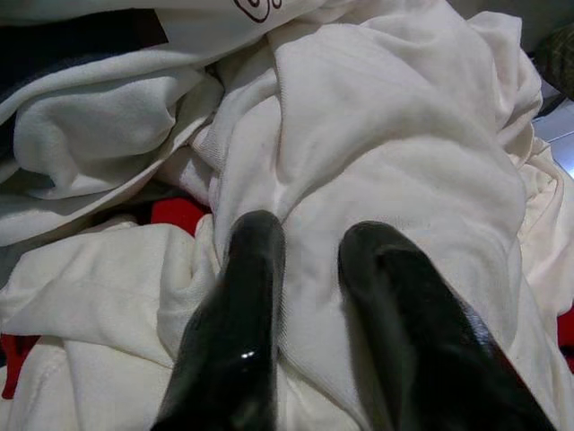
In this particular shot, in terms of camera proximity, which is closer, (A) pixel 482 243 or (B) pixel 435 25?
(A) pixel 482 243

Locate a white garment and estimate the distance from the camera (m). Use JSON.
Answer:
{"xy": [377, 153], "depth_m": 0.130}

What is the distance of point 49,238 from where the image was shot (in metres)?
0.13

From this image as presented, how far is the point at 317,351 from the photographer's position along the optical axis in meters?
0.09

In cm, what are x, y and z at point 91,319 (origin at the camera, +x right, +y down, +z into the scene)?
(-5.6, 3.1, 10.6)

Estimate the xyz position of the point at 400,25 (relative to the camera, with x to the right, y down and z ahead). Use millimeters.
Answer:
(55, -88, 170)

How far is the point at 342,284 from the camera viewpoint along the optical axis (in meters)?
0.10

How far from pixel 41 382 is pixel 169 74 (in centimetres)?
9.9

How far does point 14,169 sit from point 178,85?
0.06 m

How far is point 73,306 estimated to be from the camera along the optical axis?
10.9cm

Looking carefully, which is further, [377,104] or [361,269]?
[377,104]

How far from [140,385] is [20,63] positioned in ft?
0.32

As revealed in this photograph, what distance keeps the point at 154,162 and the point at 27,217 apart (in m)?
0.05

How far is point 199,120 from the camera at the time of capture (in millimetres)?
135

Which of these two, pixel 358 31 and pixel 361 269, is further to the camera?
pixel 358 31

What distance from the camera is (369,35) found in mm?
158

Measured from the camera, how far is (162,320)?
10.3cm

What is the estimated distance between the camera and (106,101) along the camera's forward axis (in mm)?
112
